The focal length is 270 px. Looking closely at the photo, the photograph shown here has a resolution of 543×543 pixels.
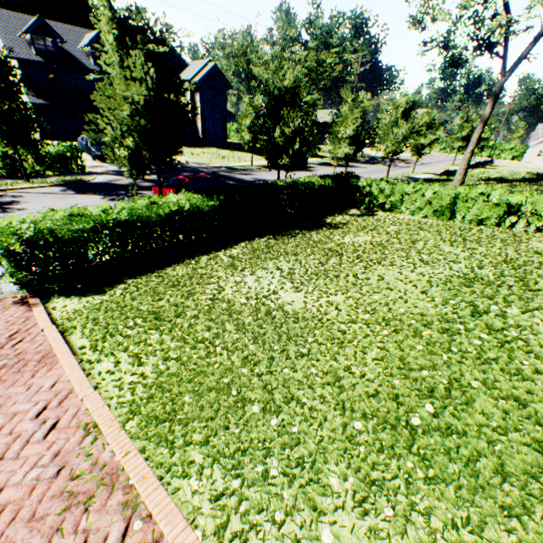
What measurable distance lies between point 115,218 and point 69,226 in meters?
1.11

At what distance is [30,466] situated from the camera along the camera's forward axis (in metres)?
3.04

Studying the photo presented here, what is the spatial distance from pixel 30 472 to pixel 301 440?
3.01 meters

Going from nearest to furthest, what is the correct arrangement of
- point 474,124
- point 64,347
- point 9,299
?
point 64,347
point 9,299
point 474,124

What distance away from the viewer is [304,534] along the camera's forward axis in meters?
2.38

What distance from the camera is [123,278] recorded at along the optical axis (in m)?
7.49

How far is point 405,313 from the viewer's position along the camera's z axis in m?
5.28

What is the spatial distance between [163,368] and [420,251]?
823 cm

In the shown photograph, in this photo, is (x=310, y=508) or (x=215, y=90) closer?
(x=310, y=508)

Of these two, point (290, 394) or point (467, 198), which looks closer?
point (290, 394)

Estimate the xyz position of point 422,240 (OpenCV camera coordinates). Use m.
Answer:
(5.50, -1.13, 9.91)

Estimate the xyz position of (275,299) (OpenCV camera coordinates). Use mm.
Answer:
(87, 630, 6199)

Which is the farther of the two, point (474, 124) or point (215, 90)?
point (474, 124)

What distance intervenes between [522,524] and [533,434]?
105 cm

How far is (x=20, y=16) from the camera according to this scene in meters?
27.5

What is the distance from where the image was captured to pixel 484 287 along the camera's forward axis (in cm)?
576

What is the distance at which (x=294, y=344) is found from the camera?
15.7 feet

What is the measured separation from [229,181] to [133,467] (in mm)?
20298

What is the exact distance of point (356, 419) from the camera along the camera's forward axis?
3334 millimetres

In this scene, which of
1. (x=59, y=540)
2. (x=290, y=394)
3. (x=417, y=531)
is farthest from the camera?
(x=290, y=394)

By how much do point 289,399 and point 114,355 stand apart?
3103 millimetres

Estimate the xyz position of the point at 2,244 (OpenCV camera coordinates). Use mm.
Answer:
(-6193, -616, 6262)

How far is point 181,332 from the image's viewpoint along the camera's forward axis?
5219mm
